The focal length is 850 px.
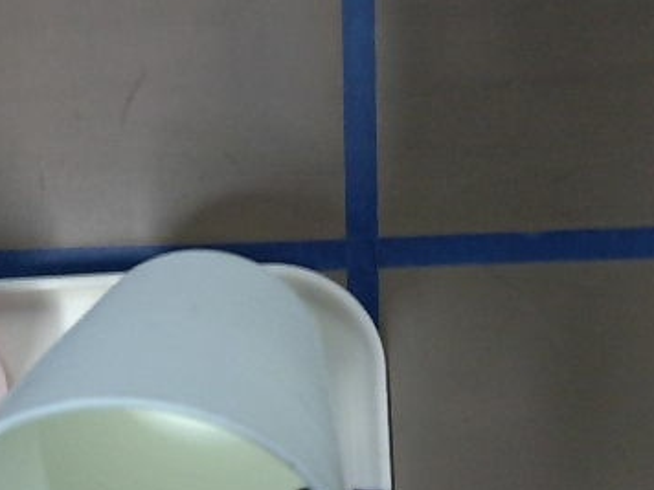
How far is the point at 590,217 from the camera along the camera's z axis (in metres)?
0.308

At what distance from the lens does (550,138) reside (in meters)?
0.303

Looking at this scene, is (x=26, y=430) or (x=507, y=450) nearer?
(x=26, y=430)

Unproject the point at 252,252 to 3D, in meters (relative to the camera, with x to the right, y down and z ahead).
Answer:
(-0.027, 0.003, 0.306)

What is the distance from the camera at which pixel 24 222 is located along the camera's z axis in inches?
11.85

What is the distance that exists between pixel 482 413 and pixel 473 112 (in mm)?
111

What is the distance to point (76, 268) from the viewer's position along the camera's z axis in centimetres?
30.4

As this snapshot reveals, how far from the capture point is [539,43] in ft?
0.972

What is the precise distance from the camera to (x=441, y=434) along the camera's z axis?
0.322 metres

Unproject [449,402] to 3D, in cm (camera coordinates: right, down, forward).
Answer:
(4.5, 5.9, 32.0)

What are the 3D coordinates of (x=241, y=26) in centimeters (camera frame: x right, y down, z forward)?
(-2.9, -7.5, 29.1)

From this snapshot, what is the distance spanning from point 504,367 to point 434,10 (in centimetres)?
13.1

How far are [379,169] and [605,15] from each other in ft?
0.304

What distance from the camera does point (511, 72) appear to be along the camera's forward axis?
0.298 m

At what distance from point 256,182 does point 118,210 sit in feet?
0.165

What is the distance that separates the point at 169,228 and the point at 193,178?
0.066ft

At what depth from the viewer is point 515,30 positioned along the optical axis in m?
0.295

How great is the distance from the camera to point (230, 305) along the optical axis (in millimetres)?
173

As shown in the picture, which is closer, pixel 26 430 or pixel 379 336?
pixel 26 430

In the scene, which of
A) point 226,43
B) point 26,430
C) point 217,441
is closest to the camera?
point 26,430

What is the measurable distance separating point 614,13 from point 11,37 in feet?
0.679

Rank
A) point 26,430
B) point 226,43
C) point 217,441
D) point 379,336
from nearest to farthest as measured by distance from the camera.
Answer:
point 26,430, point 217,441, point 226,43, point 379,336

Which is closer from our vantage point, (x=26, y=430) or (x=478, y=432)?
(x=26, y=430)
